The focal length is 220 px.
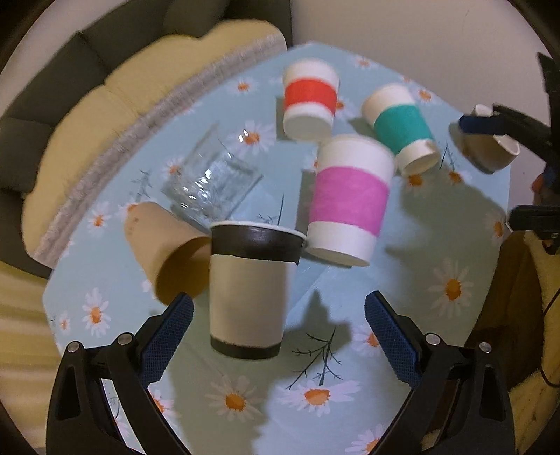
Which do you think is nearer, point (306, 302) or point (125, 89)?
point (306, 302)

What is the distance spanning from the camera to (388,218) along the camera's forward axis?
20.1cm

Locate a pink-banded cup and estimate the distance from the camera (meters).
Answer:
[347,200], 0.144 meters

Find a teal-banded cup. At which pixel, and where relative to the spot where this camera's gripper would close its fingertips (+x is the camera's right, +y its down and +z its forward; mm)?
[403,128], offset (125, -143, 46)

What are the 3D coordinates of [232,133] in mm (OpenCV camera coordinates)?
(-63, -130, 252)

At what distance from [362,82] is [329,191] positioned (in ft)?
0.911

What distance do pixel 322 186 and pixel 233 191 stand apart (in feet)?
0.319

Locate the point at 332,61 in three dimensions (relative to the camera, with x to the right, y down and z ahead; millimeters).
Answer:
(97, -330, 307)

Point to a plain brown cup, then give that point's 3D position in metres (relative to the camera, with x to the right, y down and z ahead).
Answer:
(165,250), at (-0.083, 0.012, 0.137)

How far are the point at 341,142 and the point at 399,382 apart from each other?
0.734 ft

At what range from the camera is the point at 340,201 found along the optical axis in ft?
0.479

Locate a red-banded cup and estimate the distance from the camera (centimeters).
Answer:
(310, 100), 19.1 centimeters

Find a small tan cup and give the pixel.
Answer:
(487, 152)

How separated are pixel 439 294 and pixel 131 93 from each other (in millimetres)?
789

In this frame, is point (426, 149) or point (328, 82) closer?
point (426, 149)

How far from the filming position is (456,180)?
211 mm

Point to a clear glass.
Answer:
[210, 182]

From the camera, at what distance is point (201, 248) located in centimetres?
18.4

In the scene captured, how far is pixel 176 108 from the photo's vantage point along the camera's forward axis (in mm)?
490

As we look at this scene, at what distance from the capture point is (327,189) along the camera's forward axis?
154mm

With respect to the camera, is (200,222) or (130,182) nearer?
(200,222)

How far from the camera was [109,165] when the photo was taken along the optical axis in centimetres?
43.2

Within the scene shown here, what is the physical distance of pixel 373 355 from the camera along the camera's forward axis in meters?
0.161
